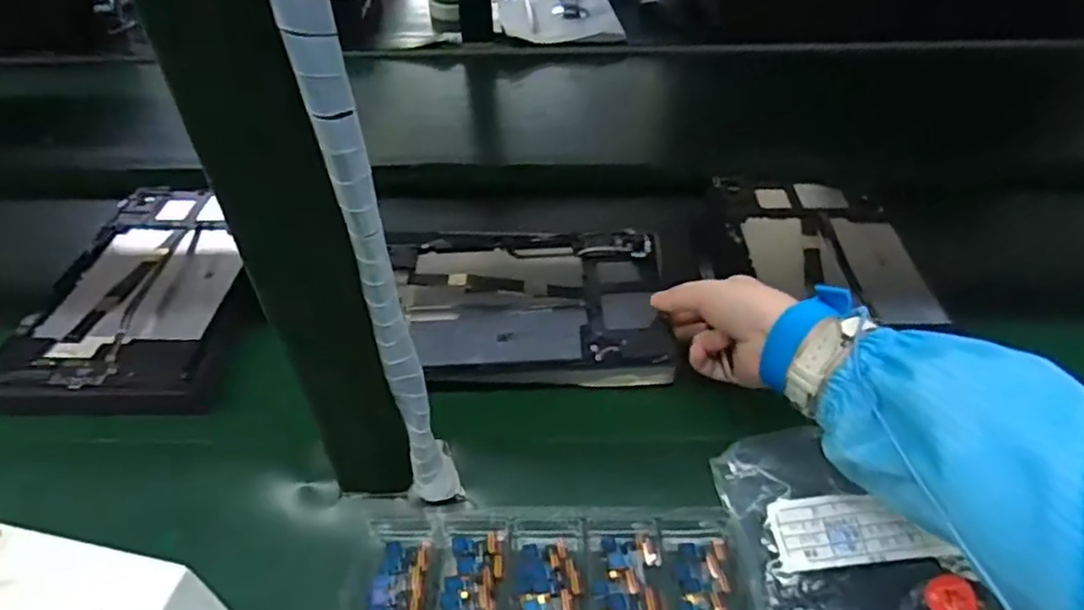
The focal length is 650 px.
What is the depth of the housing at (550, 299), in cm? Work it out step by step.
Edges: (396, 284), (658, 280)
Actual span: about 20.1 cm
Span in pixels = sqrt((658 - 396)^2 + (284 - 280)^2) = 262 px
Distance from the camera = focal length * actual span / span in pixels = 650 * 20.1 / 262 = 49.9 cm
